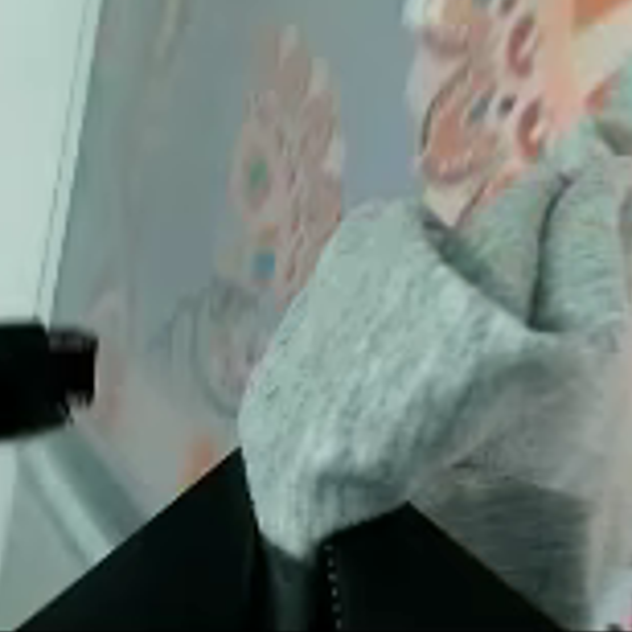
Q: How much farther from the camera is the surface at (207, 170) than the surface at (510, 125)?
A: About 0.305 m.
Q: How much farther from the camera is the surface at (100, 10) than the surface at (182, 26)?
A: About 0.207 m.
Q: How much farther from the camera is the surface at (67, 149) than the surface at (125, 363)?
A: About 0.187 m.
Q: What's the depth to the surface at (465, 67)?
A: About 0.515 m.
